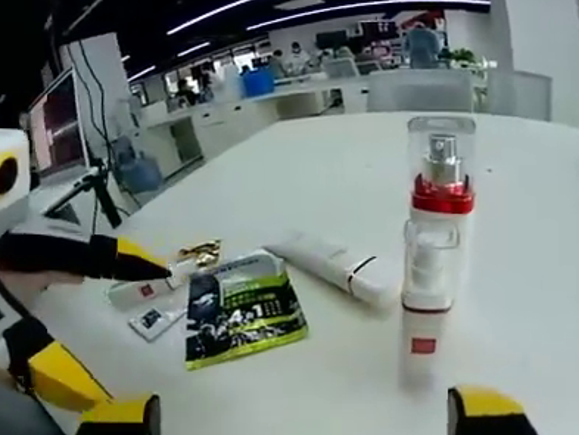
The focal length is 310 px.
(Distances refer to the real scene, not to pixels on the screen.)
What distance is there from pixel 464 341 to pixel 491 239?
15.9 centimetres

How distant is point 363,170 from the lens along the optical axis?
1.844 feet

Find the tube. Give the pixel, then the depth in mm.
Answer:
(332, 263), 290 mm

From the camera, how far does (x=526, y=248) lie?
277 millimetres

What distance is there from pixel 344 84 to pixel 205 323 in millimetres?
2383

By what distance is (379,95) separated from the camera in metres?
1.20

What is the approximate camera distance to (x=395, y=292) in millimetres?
257

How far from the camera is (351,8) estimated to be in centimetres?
487.9

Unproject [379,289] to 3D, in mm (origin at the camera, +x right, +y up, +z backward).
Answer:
(76, -60, -249)

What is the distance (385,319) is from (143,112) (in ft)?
13.05

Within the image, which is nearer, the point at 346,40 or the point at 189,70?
the point at 346,40

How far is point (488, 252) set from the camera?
28.8 centimetres

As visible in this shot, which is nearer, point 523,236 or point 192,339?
point 192,339

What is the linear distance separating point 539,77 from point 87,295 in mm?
2109

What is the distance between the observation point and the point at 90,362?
0.882 feet

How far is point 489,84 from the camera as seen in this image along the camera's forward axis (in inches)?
54.52

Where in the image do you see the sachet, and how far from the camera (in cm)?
[240,316], 28.6 cm

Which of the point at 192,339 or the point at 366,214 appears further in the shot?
the point at 366,214

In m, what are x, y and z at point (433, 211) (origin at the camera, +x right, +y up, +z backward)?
(0.080, 0.005, -0.159)
